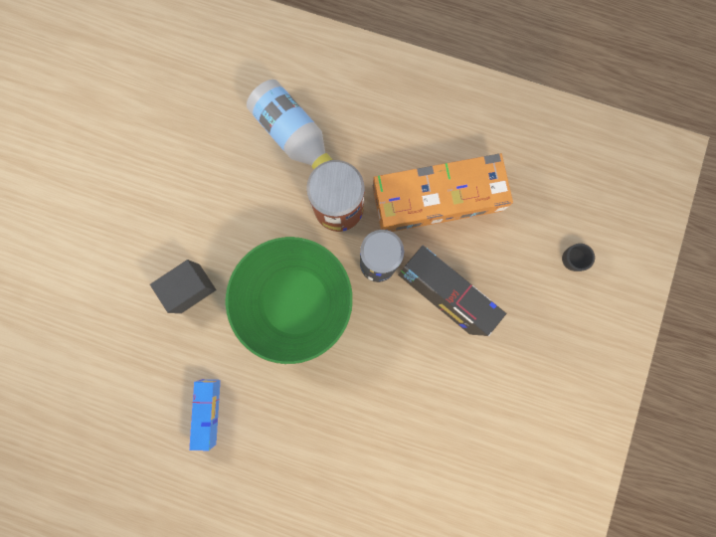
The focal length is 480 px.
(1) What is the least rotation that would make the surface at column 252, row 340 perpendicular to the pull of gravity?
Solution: roughly 69°
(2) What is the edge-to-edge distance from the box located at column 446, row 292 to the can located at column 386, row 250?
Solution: roughly 6 millimeters
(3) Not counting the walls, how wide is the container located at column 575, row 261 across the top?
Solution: roughly 34 millimeters
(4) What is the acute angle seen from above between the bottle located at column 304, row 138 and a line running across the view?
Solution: roughly 49°
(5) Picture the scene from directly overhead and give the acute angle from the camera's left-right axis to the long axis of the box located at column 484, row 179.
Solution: roughly 11°
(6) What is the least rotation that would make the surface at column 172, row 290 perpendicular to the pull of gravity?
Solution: roughly 0°
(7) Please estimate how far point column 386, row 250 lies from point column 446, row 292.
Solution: roughly 95 millimeters
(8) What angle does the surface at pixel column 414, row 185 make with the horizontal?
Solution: roughly 0°
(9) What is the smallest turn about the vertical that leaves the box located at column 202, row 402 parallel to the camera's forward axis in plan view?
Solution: roughly 2°
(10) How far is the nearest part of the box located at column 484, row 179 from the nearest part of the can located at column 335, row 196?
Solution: roughly 18 millimeters
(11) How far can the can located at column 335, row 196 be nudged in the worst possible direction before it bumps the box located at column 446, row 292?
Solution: roughly 95 millimeters
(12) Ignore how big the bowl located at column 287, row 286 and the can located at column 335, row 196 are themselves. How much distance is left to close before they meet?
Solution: roughly 33 millimeters
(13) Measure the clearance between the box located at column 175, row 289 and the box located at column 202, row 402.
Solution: roughly 99 millimeters
